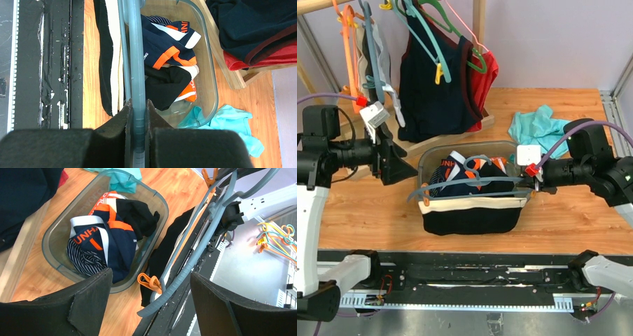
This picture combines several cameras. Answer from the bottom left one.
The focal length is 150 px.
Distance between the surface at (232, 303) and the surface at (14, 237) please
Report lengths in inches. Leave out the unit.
18.9
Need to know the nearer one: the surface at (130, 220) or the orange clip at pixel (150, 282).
orange clip at pixel (150, 282)
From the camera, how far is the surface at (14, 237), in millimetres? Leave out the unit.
366
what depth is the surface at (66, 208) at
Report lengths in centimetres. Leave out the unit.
38.9
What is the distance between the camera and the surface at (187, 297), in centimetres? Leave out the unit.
52.1
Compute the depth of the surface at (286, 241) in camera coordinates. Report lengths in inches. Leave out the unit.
30.6
